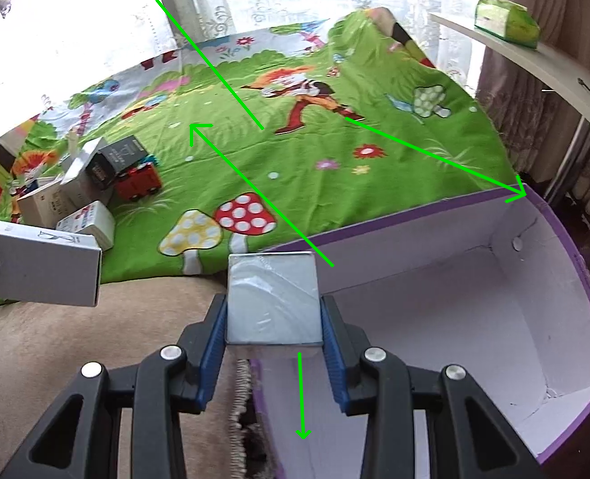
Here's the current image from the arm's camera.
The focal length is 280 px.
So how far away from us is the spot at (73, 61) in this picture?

0.464 m.

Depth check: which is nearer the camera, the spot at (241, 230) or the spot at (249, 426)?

The spot at (249, 426).

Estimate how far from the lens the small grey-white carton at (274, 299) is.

0.114 m.

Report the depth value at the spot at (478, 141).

0.263 m.

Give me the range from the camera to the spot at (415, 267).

0.305 m.

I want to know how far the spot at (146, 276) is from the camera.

0.228 m.

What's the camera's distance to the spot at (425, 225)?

0.238 m.

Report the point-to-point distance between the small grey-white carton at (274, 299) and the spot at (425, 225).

0.184 m.

